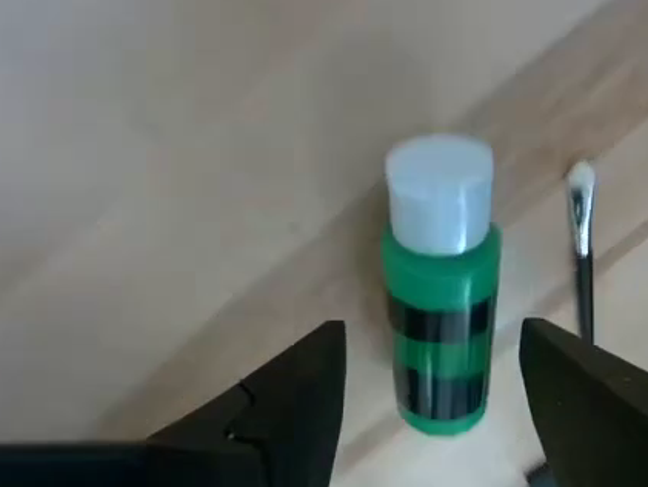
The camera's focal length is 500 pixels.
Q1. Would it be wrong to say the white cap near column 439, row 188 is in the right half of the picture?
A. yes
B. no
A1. B.

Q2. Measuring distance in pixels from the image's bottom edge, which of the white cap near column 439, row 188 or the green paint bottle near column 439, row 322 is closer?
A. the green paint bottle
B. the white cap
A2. A.

